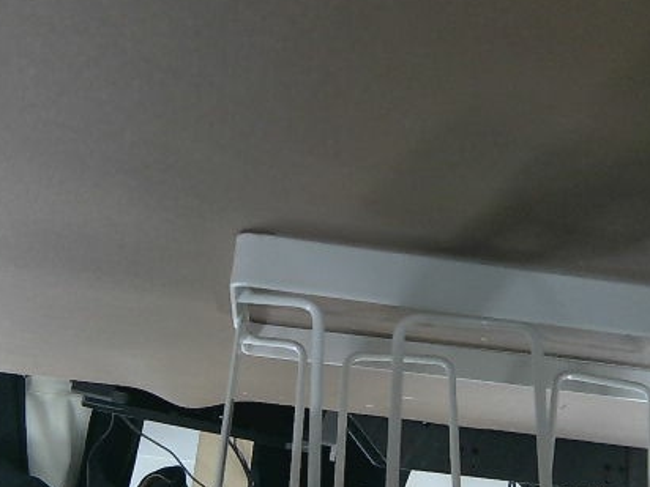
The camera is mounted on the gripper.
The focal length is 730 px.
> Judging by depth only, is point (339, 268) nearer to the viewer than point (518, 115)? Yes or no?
No
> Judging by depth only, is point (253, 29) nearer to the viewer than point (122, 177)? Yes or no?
Yes
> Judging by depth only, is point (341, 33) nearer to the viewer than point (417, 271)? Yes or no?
Yes
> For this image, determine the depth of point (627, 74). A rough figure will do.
4 inches
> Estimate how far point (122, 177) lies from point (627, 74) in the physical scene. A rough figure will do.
4 inches
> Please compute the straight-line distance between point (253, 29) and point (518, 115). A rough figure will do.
2 inches
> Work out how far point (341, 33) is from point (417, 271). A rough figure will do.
4 inches
